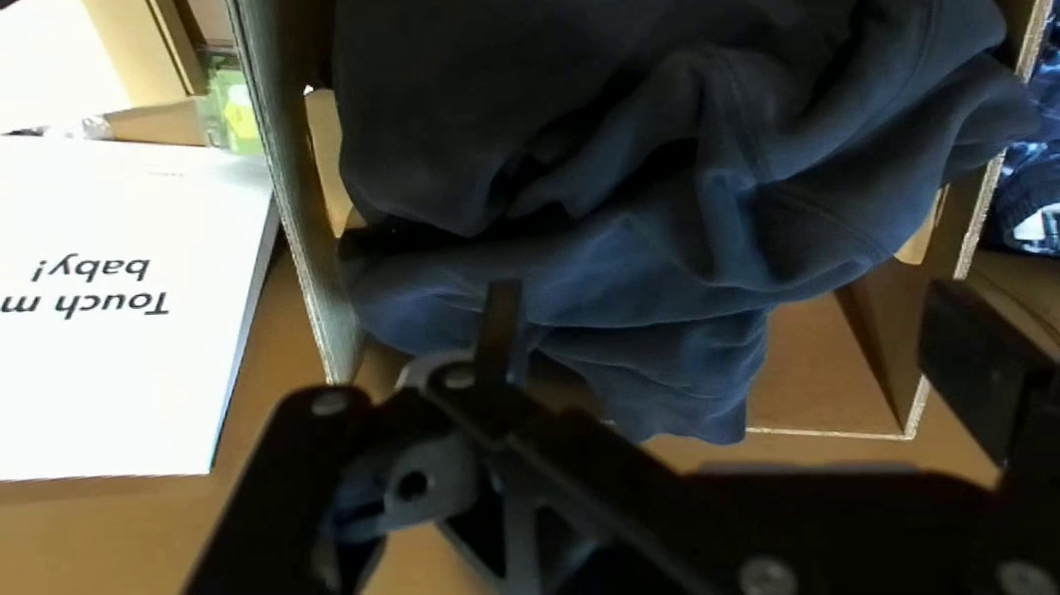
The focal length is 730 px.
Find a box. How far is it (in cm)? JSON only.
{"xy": [842, 387], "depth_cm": 52.3}
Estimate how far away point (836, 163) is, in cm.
33.5
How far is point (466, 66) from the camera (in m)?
0.359
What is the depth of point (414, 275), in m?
0.411
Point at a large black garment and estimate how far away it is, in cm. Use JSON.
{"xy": [664, 125], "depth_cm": 32.3}
